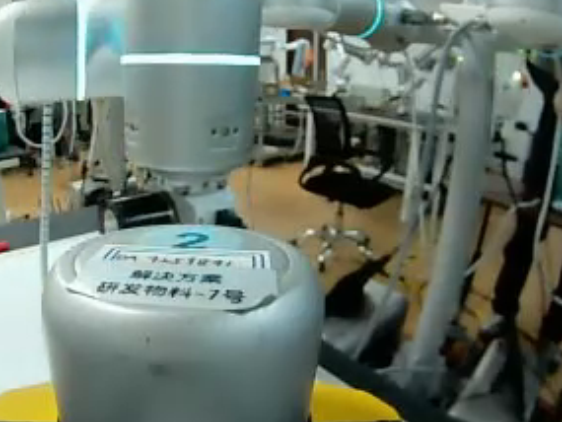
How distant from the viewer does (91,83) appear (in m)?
0.291

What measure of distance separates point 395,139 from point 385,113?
43.9 centimetres

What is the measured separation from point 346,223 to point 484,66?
84.87 inches

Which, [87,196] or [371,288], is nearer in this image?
[371,288]

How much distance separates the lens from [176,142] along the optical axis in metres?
0.257

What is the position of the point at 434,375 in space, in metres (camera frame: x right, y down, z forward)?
(0.467, 0.469, 1.099)

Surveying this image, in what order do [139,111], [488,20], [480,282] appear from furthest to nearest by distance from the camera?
[480,282], [488,20], [139,111]

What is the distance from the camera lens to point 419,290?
6.821 ft

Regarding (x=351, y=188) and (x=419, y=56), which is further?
(x=419, y=56)

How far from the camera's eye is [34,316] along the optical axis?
0.443 meters

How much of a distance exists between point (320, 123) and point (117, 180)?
4.073 feet

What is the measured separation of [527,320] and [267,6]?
2.070m

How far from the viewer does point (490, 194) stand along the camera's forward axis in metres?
1.252

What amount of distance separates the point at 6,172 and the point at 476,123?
434.5 cm

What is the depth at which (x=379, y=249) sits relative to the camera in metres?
2.565

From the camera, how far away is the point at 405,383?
1.113 meters

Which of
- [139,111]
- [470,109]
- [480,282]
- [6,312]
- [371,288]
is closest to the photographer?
[139,111]

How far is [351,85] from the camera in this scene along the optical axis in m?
3.879

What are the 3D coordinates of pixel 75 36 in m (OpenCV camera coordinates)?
(-0.149, -0.134, 0.268)

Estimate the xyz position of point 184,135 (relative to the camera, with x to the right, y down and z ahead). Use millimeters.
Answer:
(-60, -48, 255)

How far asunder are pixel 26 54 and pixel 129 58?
91mm

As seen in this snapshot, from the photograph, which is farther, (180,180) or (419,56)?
(419,56)

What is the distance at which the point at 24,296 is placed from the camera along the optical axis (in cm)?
47.9
